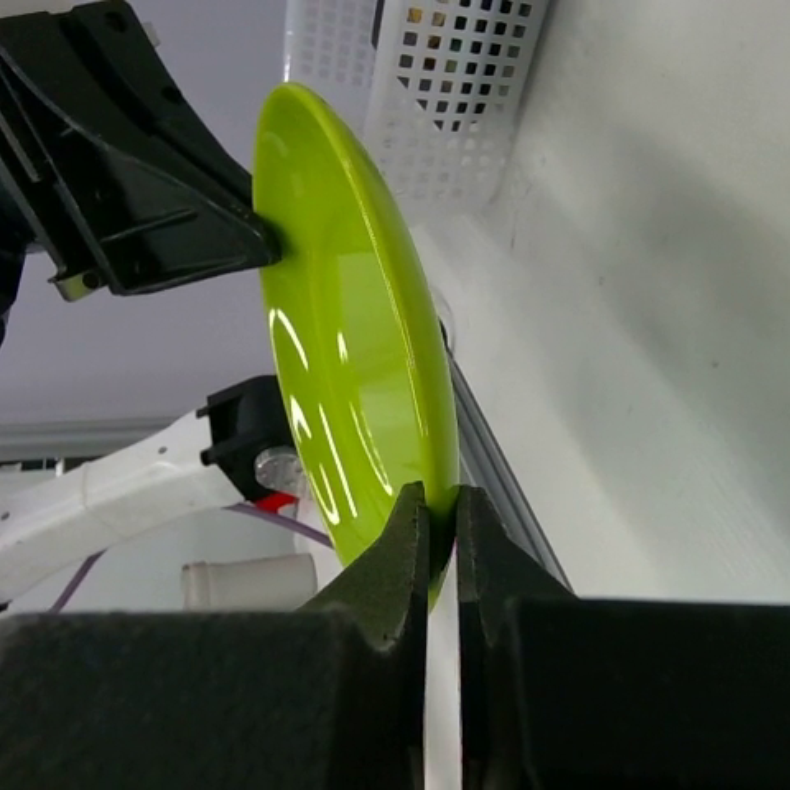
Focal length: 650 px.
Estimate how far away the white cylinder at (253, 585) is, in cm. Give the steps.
Physical size ≈ 18.5 cm
Edges: (182, 591), (317, 580)
Size in pixels = √((317 − 182)² + (591 − 580)²) = 135 px
Depth = focal length × physical size / size in pixels = 650 × 18.5 / 135 = 89.1 cm
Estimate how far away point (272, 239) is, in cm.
22.4
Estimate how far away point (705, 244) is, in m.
0.265
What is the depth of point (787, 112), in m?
0.229
